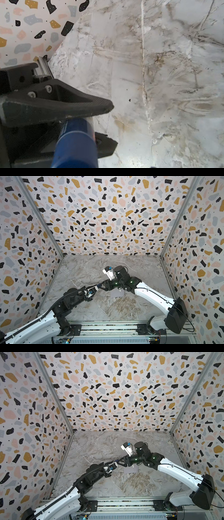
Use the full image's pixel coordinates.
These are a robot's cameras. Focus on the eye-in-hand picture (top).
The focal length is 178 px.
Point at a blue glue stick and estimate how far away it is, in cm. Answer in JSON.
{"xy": [75, 160], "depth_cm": 8.6}
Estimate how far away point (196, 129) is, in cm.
28.3
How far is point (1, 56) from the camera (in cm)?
62.2
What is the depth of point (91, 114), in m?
0.129
